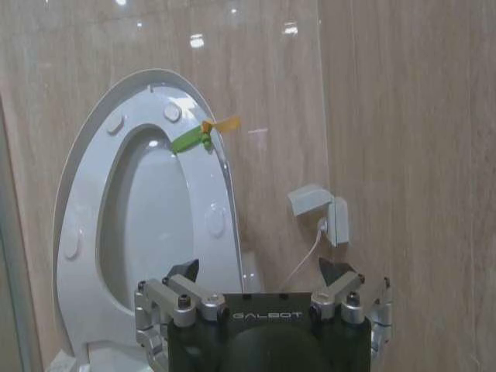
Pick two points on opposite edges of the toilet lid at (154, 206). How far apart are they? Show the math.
Real size ≈ 37.9 cm
Edge pixels: (54, 221), (232, 196)
Size in the image = √((232 − 54)² + (221 − 196)²) = 180 px
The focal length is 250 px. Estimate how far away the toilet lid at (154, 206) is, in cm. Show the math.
Depth = focal length × real size / size in the image = 250 × 37.9 / 180 = 52.6 cm
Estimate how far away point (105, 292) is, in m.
0.501
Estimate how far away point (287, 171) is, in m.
0.864
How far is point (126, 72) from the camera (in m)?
0.828
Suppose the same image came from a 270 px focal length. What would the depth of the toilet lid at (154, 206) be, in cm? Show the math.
Depth = focal length × real size / size in the image = 270 × 37.9 / 180 = 56.9 cm
